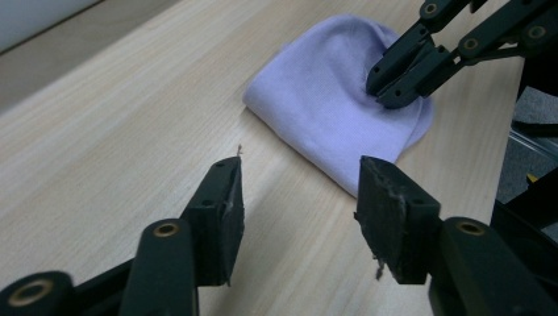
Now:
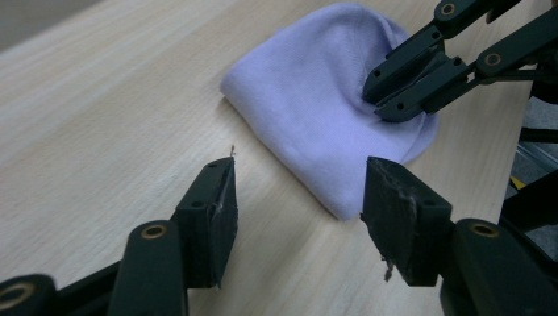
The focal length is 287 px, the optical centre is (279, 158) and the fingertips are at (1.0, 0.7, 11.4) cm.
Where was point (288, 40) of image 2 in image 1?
[297, 51]
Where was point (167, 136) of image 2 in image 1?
[180, 152]
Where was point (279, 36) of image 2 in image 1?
[289, 49]
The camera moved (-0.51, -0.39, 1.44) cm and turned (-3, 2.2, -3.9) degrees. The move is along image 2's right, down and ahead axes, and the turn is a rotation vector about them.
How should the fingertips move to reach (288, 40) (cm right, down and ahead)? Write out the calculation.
Same point in image 1: (297, 51)
Lens distortion: small
Without the rotation = (297, 51) rotated by (3, -2.2, 3.9) degrees = (294, 35)
Shift in x = 294 - 288 = 6 px, too small to triangulate
Depth ≈ 12.9 cm
Right of the camera = (x - centre x) × depth / focal length = (288 - 279) × 12.9 / 287 = 0.4 cm
Down from the camera = (y - centre y) × depth / focal length = (40 - 158) × 12.9 / 287 = -5.3 cm
Offset = (right, down, depth) - fingertips = (0.4, -5.3, 12.9) - (1.0, 0.7, 11.4) = (-0.6, -6.0, 1.5) cm
If I closed now, would that point be between the fingertips? no
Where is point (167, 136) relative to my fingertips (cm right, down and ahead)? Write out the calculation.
Same point in image 1: (180, 152)
Lens distortion: small
Without the rotation = (180, 152) rotated by (3, -2.2, 3.9) degrees = (168, 130)
Shift in y = 130 - 136 = -6 px, too small to triangulate
Depth ≈ 12.5 cm
Right of the camera = (x - centre x) × depth / focal length = (167 - 279) × 12.5 / 287 = -4.9 cm
Down from the camera = (y - centre y) × depth / focal length = (136 - 158) × 12.5 / 287 = -1.0 cm
Offset = (right, down, depth) - fingertips = (-4.9, -1.0, 12.5) - (1.0, 0.7, 11.4) = (-5.9, -1.7, 1.1) cm
If I closed now, would that point be between the fingertips? no
